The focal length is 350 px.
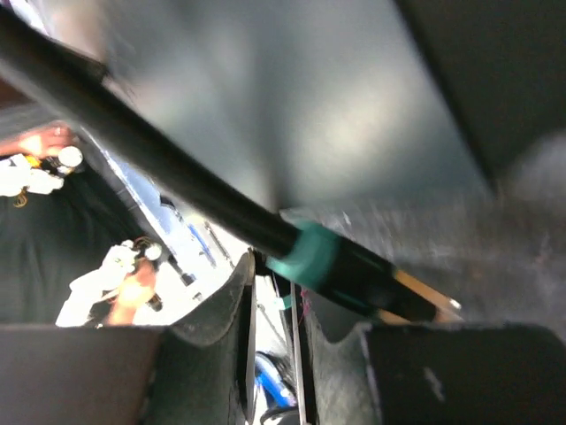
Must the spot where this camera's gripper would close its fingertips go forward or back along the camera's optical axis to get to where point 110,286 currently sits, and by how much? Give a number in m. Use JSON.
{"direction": "forward", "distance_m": 0.639}

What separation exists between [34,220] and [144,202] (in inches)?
13.87

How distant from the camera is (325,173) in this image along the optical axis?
0.092 meters

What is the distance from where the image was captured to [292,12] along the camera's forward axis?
65mm

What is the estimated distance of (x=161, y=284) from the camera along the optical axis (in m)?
1.005

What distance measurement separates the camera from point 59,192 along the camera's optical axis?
0.811m

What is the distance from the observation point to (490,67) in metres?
0.045

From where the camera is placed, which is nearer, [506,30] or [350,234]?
[506,30]

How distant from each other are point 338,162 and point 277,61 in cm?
2.7

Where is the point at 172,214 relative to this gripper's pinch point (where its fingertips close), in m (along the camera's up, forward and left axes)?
(0.019, 0.244, 0.122)

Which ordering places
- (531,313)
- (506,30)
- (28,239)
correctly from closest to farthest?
(506,30) < (531,313) < (28,239)

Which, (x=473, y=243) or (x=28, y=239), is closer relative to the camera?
(x=473, y=243)

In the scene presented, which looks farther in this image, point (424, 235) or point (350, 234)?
point (350, 234)

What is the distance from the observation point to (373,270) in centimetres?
6.9

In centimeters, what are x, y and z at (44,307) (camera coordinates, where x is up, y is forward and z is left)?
(-21.1, 76.8, 53.1)

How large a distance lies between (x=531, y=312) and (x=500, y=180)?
2.9 cm

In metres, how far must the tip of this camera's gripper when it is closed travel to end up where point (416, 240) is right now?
0.079

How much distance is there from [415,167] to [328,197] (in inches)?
1.39

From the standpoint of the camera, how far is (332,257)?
0.065m

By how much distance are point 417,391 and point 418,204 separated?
0.156 ft

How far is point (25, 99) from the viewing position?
9.6cm

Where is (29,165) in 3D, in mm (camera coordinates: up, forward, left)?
(110, 781, 575)

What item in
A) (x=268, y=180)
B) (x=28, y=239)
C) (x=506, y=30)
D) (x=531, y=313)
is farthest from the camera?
(x=28, y=239)

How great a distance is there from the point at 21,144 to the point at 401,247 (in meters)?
0.921

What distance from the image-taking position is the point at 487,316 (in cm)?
7.4

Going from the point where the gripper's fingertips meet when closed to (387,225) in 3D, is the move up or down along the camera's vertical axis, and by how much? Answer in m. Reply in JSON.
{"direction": "up", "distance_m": 0.018}

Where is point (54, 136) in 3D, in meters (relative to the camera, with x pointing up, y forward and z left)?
(0.175, 0.781, 0.518)
